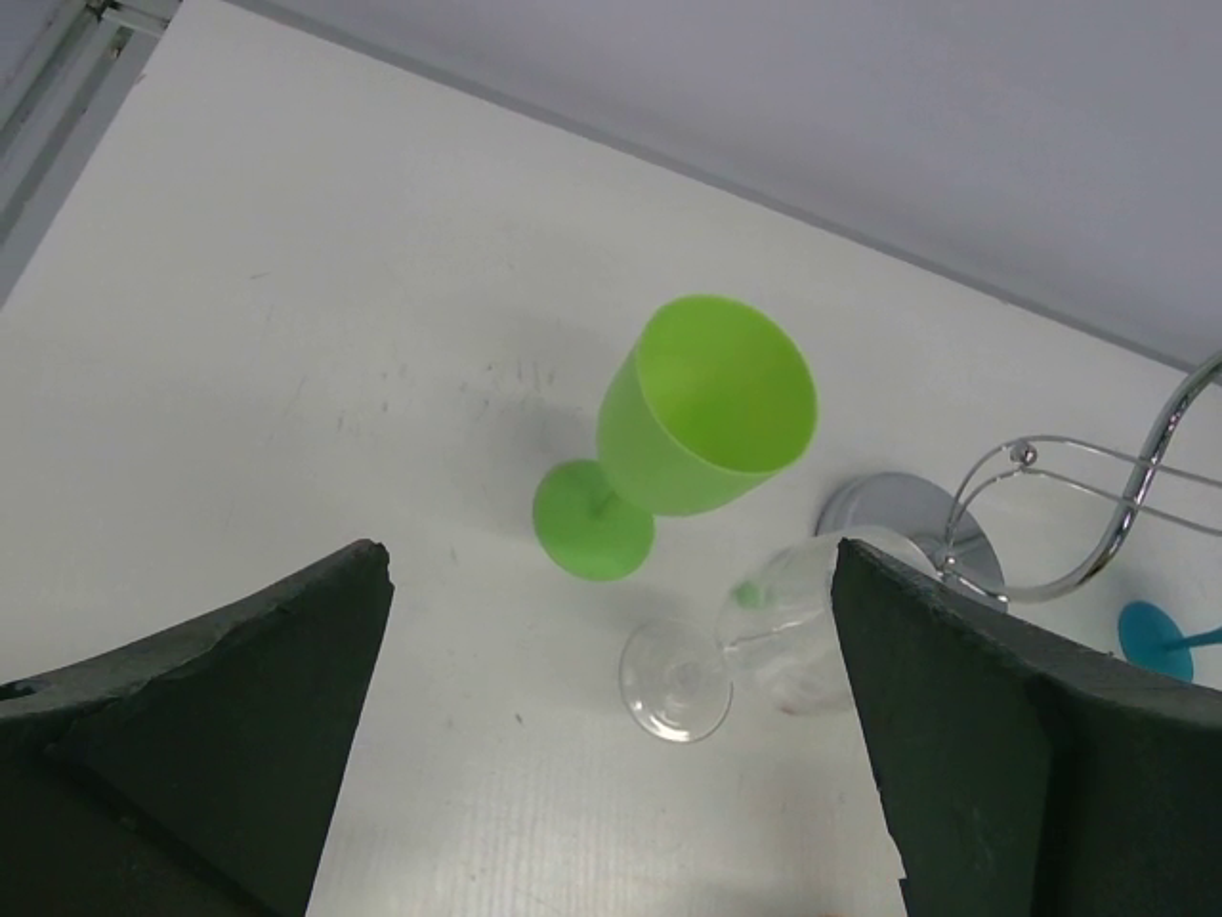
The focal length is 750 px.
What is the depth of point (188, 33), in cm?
48.0
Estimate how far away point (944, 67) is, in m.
0.532
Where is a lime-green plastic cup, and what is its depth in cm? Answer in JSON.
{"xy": [711, 405], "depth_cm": 36.4}
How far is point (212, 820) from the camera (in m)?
0.085
